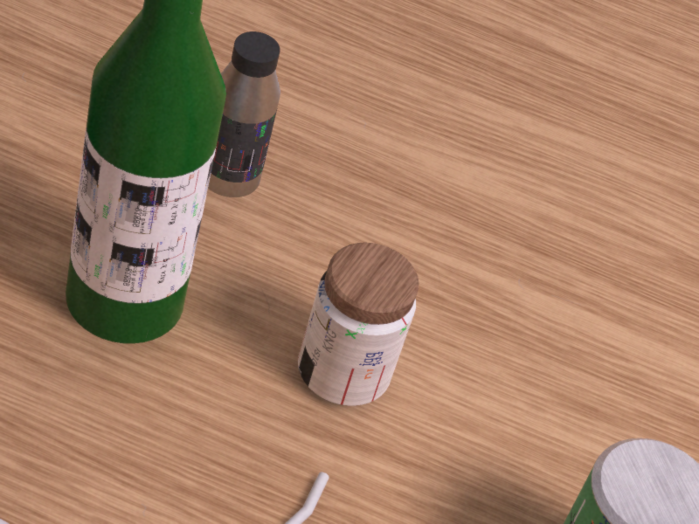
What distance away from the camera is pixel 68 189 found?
1.18 m

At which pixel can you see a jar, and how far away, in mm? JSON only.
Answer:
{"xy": [358, 324], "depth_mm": 1045}

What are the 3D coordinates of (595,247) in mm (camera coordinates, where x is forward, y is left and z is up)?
(1244, -175, 10)

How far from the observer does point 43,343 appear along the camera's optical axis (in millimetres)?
1089

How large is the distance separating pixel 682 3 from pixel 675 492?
1.987 ft

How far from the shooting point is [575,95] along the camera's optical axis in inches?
53.21

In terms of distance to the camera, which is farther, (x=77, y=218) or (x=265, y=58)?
(x=265, y=58)

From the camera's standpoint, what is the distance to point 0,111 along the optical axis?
1216mm

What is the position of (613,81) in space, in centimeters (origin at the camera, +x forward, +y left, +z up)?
(137.2, -20.7, 14.1)

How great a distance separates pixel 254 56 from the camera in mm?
1126

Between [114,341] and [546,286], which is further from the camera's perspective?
[546,286]

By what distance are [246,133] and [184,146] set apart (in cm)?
18.2

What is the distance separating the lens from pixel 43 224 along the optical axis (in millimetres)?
1155

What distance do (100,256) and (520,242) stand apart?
326 millimetres

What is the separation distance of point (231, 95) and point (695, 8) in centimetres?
49.2

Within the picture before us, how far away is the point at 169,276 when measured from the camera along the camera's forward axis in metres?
1.07

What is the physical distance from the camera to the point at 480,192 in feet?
4.13

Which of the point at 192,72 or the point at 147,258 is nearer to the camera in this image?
the point at 192,72
